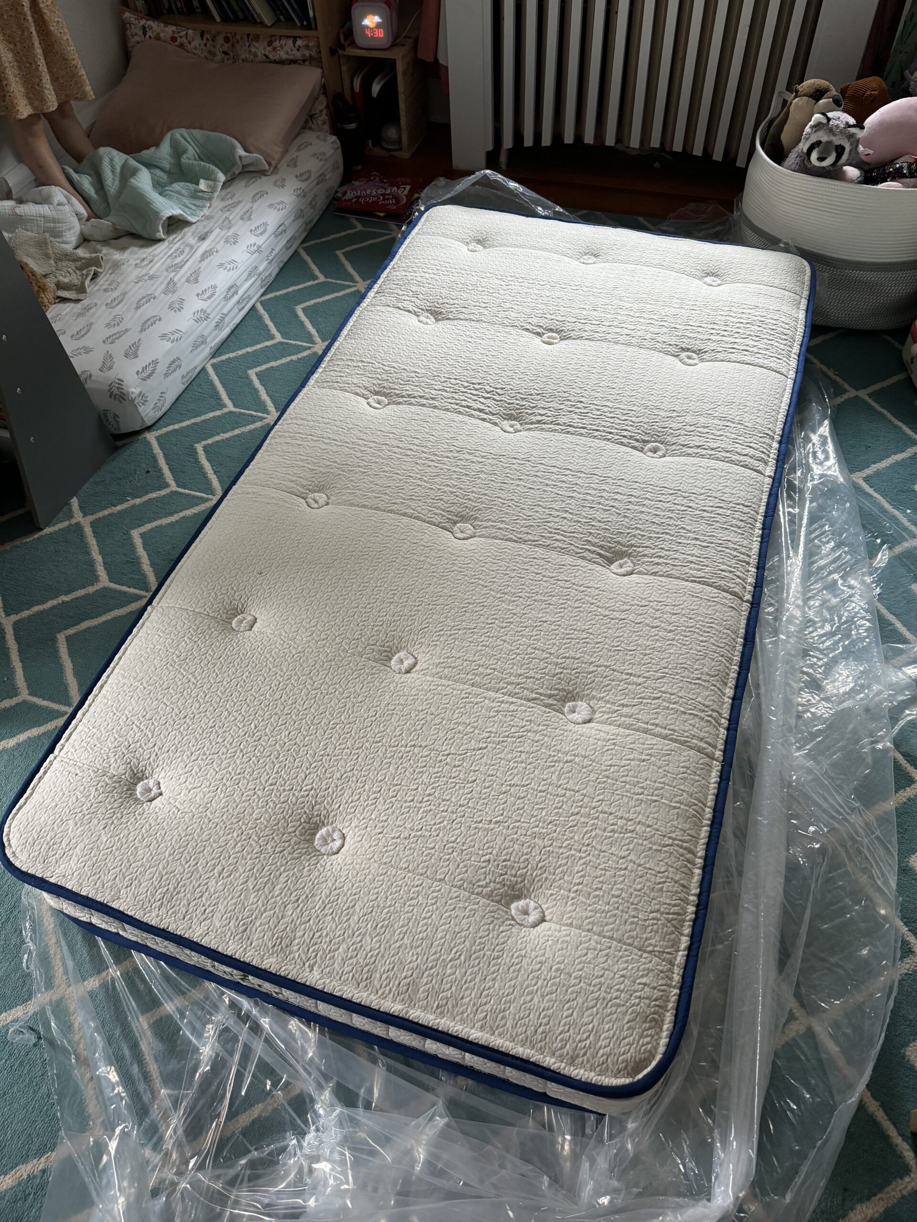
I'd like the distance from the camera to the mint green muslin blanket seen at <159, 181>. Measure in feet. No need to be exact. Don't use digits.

Eleven feet

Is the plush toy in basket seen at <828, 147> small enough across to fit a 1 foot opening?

Yes

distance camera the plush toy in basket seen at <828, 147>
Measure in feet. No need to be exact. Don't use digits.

Ten feet

